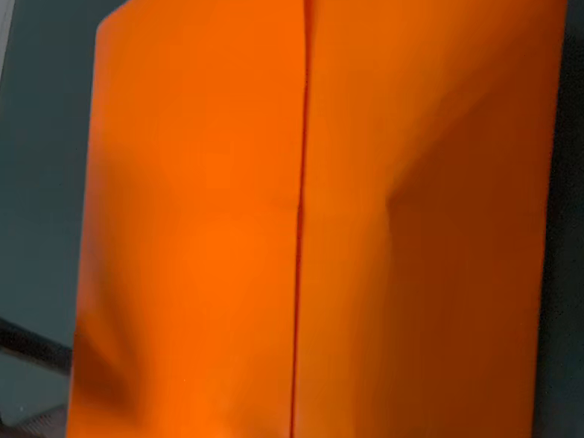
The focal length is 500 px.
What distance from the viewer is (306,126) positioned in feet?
0.394

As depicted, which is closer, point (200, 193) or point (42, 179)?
point (200, 193)

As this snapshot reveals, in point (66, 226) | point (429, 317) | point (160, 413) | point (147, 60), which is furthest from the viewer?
point (66, 226)

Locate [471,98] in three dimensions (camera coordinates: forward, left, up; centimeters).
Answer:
(11.4, -3.9, 2.4)

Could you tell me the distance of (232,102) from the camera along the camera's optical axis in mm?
134

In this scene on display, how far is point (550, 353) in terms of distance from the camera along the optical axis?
15.0 centimetres

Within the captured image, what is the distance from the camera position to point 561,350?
14.8cm

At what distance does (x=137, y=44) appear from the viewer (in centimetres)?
16.6

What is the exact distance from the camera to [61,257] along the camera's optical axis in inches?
15.36

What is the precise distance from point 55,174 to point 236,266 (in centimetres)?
34.3

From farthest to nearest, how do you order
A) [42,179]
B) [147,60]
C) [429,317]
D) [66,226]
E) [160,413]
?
1. [42,179]
2. [66,226]
3. [147,60]
4. [160,413]
5. [429,317]

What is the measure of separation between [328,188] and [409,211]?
0.73 inches

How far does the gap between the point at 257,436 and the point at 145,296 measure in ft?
0.178

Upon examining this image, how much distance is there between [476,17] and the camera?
0.380ft

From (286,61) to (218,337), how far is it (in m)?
0.066

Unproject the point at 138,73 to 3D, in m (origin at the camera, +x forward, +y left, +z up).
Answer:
(0.163, 0.048, 0.042)

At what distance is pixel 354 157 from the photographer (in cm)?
11.4

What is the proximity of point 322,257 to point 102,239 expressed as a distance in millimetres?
87

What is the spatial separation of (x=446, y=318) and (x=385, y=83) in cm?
5.1

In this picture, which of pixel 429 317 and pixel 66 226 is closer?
pixel 429 317

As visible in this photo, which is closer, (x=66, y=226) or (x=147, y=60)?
(x=147, y=60)

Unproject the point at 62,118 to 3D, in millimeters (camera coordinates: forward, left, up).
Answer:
(421, 188, 74)

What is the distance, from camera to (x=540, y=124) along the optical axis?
124 millimetres
